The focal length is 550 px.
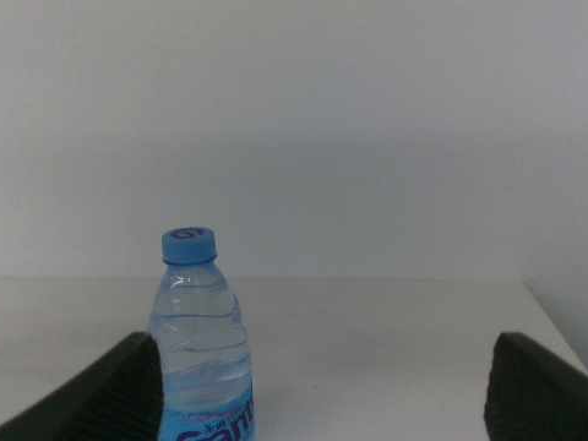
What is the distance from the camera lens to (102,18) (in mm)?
598

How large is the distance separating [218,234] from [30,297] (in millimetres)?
220

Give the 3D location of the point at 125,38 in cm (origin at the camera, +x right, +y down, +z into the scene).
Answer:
(-18.2, -19.7, 60.3)

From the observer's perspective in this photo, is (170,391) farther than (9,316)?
No

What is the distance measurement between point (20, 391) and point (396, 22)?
492 millimetres

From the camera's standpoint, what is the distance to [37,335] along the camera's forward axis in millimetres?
546

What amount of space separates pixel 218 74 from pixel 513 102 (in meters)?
0.32

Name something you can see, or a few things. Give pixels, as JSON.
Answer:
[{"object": "blue-capped water bottle", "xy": [200, 337]}]

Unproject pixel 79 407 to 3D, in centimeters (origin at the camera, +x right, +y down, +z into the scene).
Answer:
(-3.3, 2.8, 8.4)

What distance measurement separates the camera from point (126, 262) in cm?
69.2

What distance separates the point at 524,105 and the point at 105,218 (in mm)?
496

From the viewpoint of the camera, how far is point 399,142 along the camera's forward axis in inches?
24.23

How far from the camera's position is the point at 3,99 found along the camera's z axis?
63.8 centimetres

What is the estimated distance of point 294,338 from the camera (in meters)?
0.54

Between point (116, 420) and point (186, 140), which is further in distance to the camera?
point (186, 140)

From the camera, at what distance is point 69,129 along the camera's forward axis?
0.64 meters

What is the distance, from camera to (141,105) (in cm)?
62.6

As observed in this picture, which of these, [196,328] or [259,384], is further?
[259,384]
